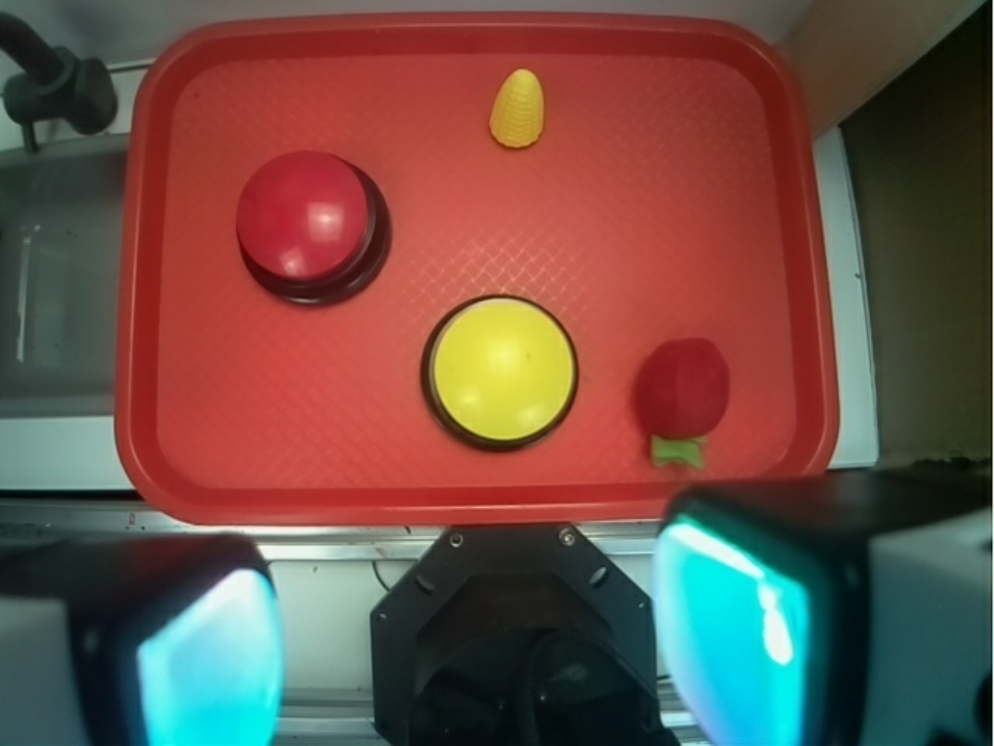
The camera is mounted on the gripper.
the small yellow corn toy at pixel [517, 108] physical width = 2.9 cm.
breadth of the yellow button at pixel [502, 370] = 8.0 cm.
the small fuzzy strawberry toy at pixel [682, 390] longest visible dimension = 7.1 cm.
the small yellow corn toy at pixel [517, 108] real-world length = 4.2 cm.
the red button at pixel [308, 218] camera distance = 25.8 cm.
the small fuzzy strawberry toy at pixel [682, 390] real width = 4.7 cm.
